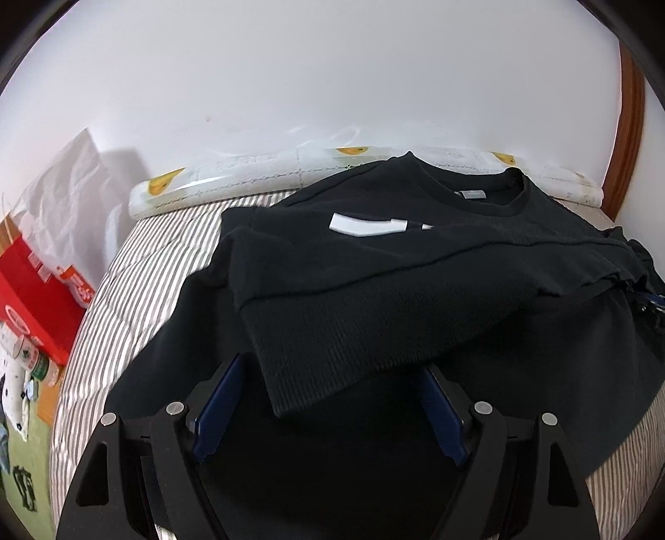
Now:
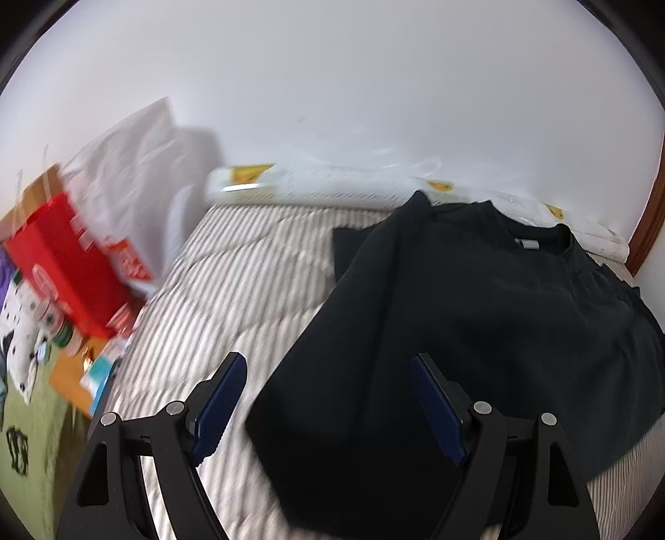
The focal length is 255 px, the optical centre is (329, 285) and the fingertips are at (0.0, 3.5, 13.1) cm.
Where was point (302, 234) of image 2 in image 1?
[211, 230]
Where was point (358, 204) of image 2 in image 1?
[265, 188]
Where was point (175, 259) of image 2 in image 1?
[103, 276]
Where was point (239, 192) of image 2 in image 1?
[155, 202]
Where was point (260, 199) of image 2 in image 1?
[174, 203]
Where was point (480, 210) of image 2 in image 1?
[399, 165]
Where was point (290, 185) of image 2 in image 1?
[197, 184]
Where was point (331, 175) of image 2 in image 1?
[234, 165]
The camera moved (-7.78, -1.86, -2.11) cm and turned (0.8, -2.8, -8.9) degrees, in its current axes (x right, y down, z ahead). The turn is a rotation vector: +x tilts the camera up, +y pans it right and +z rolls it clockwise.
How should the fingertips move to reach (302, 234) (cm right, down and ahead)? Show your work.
In image 1: (211, 230)
Lens distortion: too large to triangulate
Depth ≈ 27.2 cm
Right of the camera = (x − centre x) × depth ÷ focal length = (302 − 329) × 27.2 ÷ 255 = -2.9 cm
Down from the camera = (y − centre y) × depth ÷ focal length = (234 − 285) × 27.2 ÷ 255 = -5.4 cm
Offset = (right, down, depth) − fingertips = (-2.9, -5.4, 27.2) − (0.0, 3.5, 13.1) = (-2.9, -8.9, 14.1) cm
Would closing now pinch that exact spot? no
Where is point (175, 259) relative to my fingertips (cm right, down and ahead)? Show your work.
In image 1: (103, 276)
Lens distortion: too large to triangulate
Depth ≈ 24.6 cm
Right of the camera ≈ -17.2 cm
Down from the camera ≈ -2.9 cm
Offset = (right, down, depth) − fingertips = (-17.2, -2.9, 24.6) − (0.0, 3.5, 13.1) = (-17.2, -6.4, 11.5) cm
Would closing now pinch that exact spot? no
